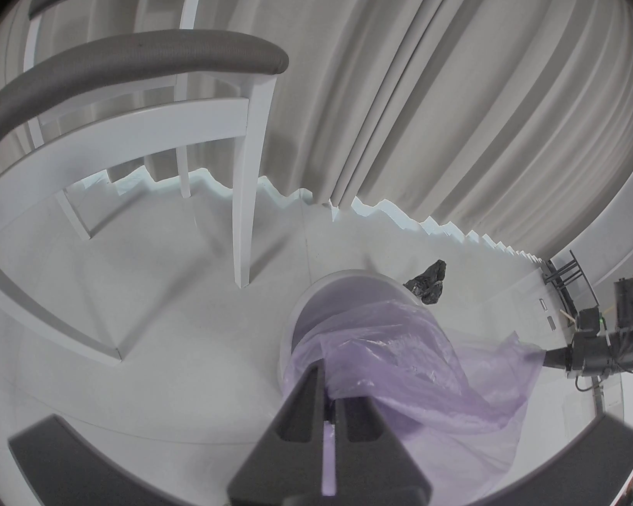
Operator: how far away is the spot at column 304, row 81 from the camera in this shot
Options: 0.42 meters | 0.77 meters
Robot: 0.42 meters
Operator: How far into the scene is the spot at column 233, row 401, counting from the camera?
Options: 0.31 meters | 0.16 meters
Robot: 0.31 meters
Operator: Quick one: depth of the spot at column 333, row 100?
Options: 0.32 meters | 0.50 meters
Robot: 0.50 meters
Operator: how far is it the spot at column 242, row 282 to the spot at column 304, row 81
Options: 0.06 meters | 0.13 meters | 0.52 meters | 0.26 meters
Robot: 0.52 meters
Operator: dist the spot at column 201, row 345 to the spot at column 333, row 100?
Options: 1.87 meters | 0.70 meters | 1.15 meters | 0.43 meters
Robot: 0.70 meters
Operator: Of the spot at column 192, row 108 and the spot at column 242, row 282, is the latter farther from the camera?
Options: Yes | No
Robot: Yes
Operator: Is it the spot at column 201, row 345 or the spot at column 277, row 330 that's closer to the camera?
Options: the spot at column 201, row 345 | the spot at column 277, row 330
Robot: the spot at column 201, row 345
